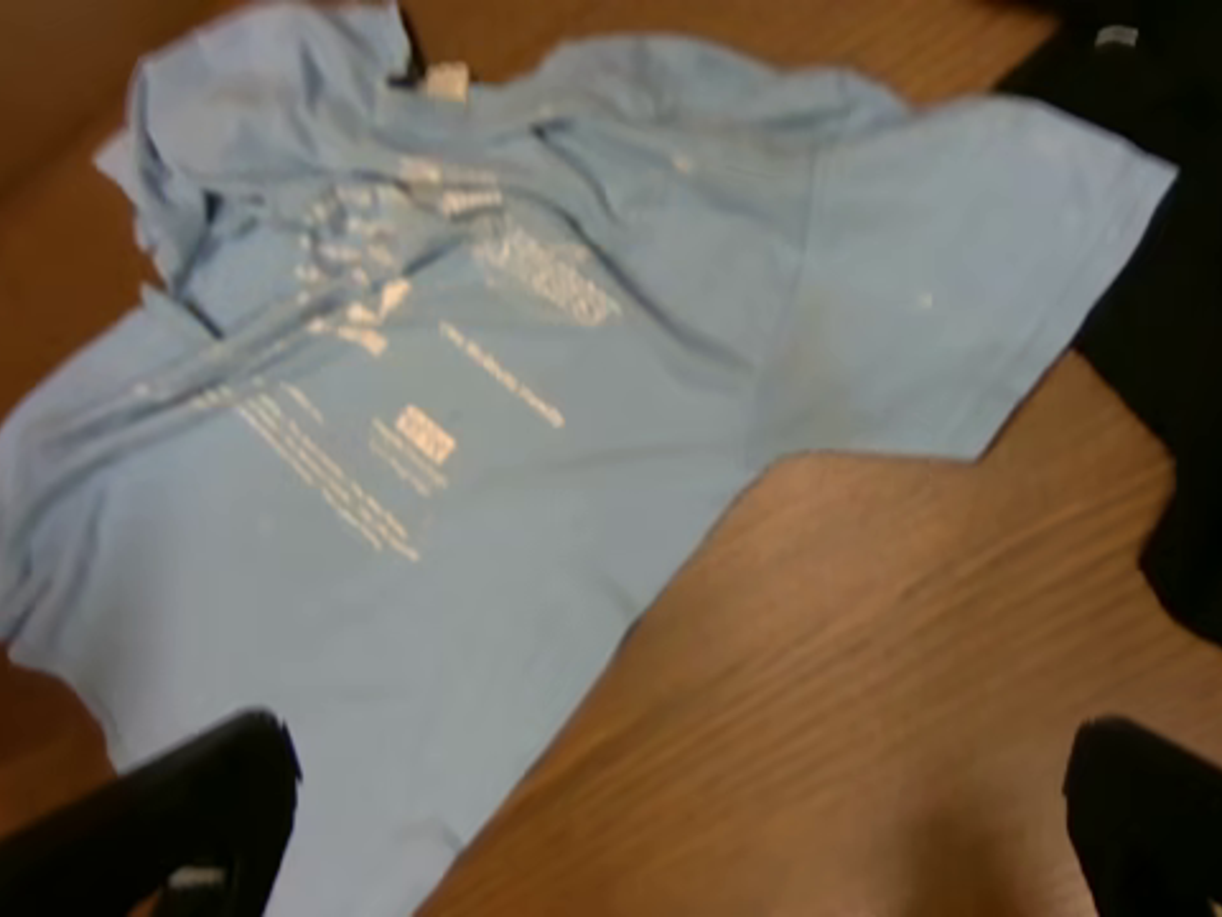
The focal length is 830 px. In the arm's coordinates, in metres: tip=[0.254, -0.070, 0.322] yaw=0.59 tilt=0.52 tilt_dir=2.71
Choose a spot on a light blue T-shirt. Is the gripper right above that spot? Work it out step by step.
Light blue T-shirt: at (548, 294)
Going straight down, the gripper lands at: (870, 529)
Error right in the picture ≈ -0.181 m
Error up in the picture ≈ 0.128 m
Picture right, in the arm's axes = (cos(yaw), sin(yaw)) = (cos(0.59), sin(0.59)) = (0.831, 0.556)
Picture up, in the arm's axes = (-sin(yaw), cos(yaw)) = (-0.556, 0.831)
Move = error right × picture right + error up × picture up = -0.181 × (0.831, 0.556) + 0.128 × (-0.556, 0.831) = (-0.222, 0.006) m
Goal = tip + move = (0.254, -0.070) + (-0.222, 0.006) = (0.032, -0.064) m
Length of the move = √((-0.222)² + 0.006²) = 0.222 m
Lined up (within 0.02 m)? 0.222 ≥ 0.02, so no
